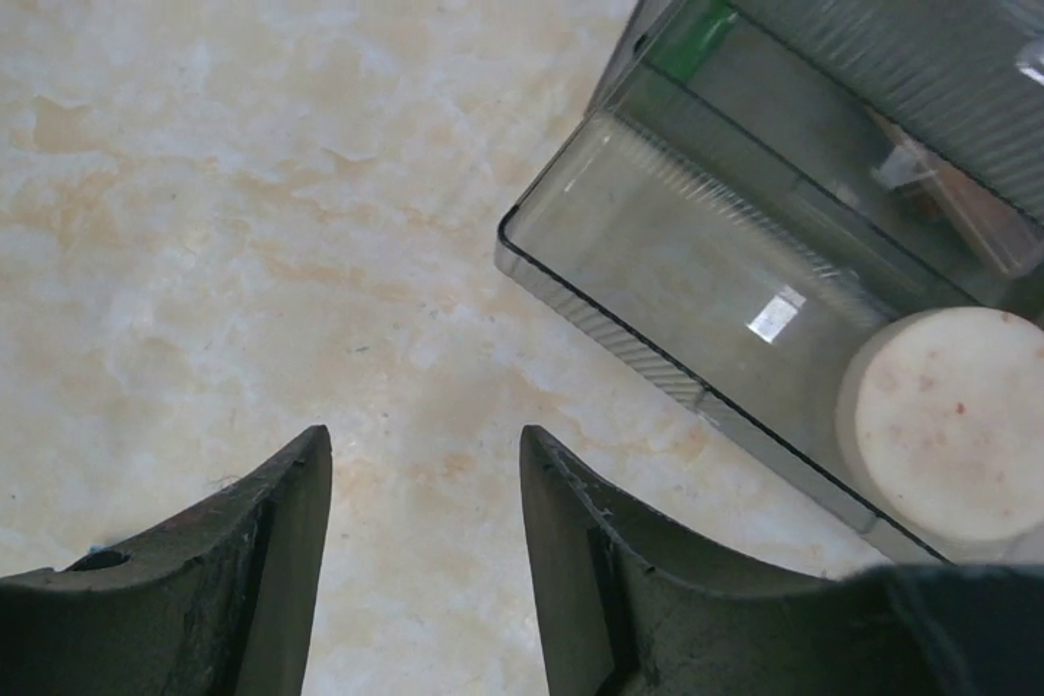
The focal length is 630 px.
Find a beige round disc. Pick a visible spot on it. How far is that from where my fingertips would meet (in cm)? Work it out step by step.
Where the fingertips would meet: pixel (425, 439), depth ≈ 14.9 cm
Beige round disc: pixel (947, 392), depth ≈ 23.2 cm
Forward = object depth - fingertip depth = 23.2 - 14.9 = 8.3 cm
Right of the fingertips ≈ 19.3 cm
Down from the fingertips ≈ -0.6 cm
Total distance = √(forward² + right² + down²) = √(8.3² + 19.3² + (-0.6)²) = 21.0 cm
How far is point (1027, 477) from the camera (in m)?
0.229
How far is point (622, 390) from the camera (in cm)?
30.4
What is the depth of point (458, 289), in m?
0.308
